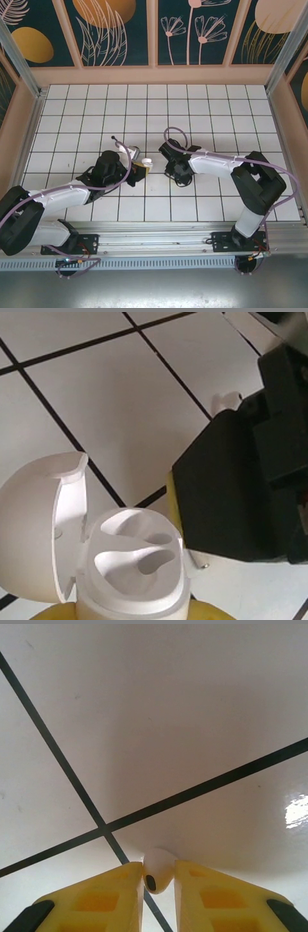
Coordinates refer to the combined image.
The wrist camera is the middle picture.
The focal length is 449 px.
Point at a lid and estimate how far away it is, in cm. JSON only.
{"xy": [26, 526], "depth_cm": 7.2}
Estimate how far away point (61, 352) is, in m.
0.263
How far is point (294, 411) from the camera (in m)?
0.135
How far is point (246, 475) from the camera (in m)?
0.166
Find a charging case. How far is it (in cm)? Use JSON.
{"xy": [131, 592], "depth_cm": 7.8}
